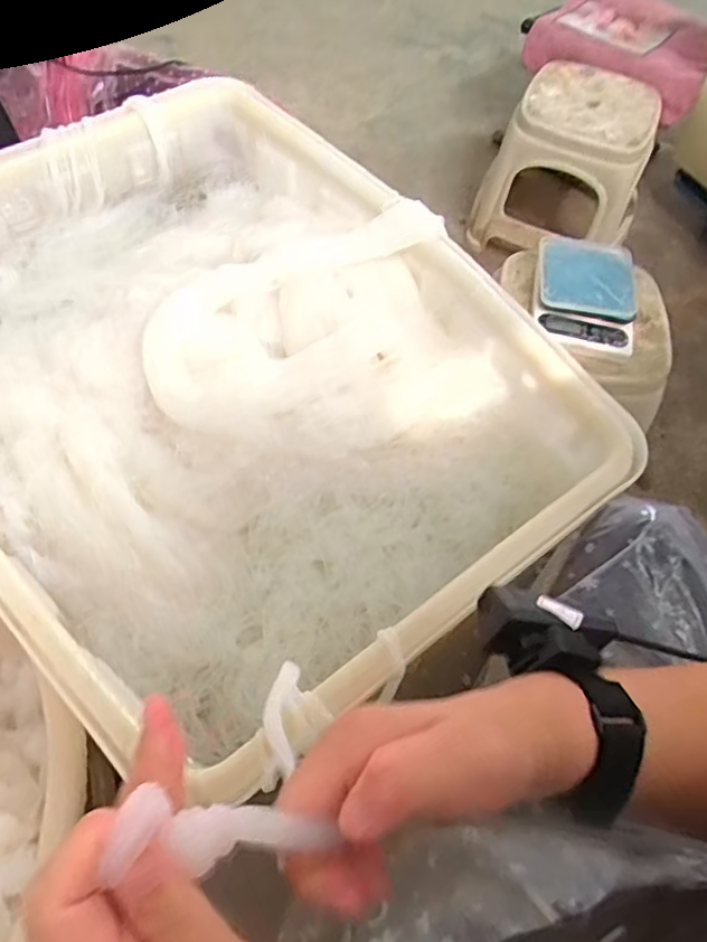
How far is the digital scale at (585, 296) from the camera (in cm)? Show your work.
Edges: (585, 241), (585, 348)
Real size ≈ 14.6 cm
Size in pixels = 348 - 241 = 107 px
Focal length ≈ 650 px
Distance from the camera = focal length × real size / size in pixels = 650 × 14.6 / 107 = 88.7 cm
